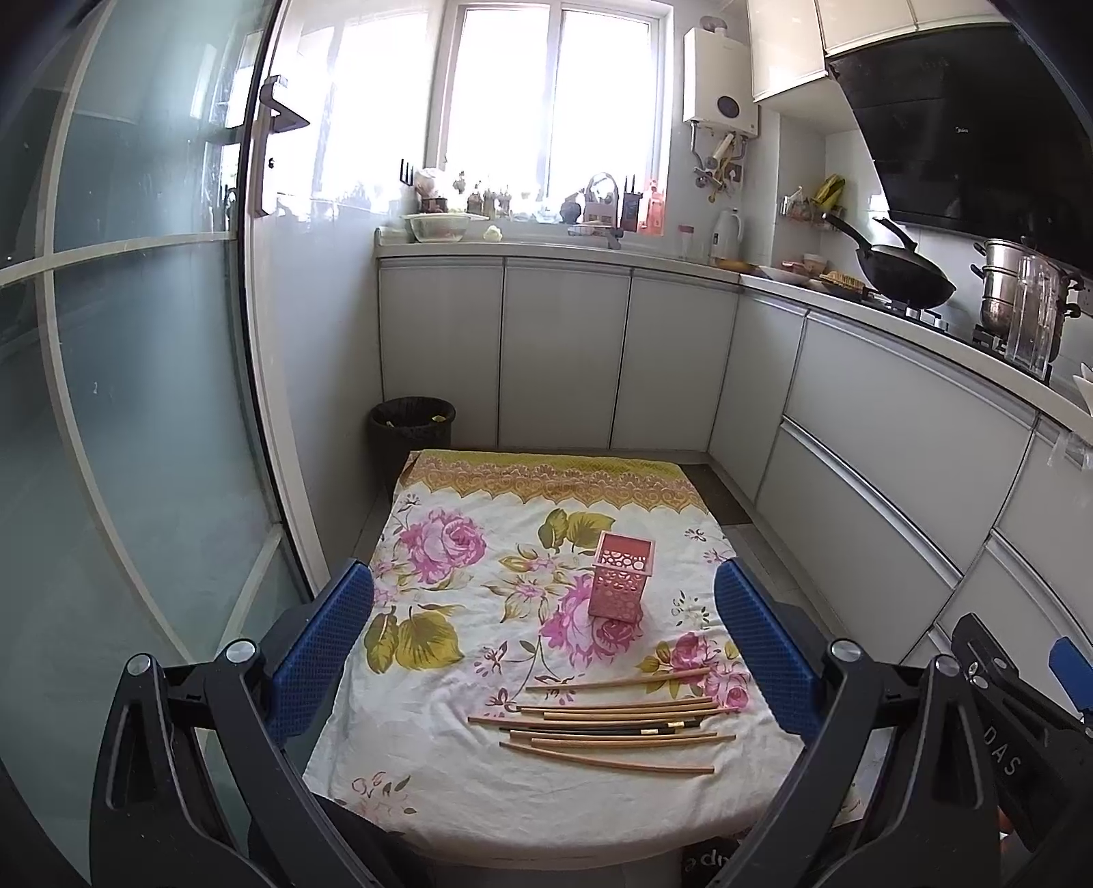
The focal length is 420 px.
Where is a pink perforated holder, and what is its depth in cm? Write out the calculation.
Location: (613, 590)
Endpoints: (593, 572), (645, 582)
Size in the image = √((645 - 593)² + (582 - 572)²) = 53 px
Physical size ≈ 6.9 cm
Depth = focal length × physical size / size in the image = 420 × 6.9 / 53 = 54.7 cm
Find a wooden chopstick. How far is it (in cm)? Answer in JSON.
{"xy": [529, 751], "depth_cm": 36.6}
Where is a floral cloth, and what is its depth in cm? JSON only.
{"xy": [479, 624], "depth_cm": 53.2}
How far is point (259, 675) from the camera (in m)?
0.061
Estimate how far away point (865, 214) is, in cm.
111.7
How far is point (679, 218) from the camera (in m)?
1.643
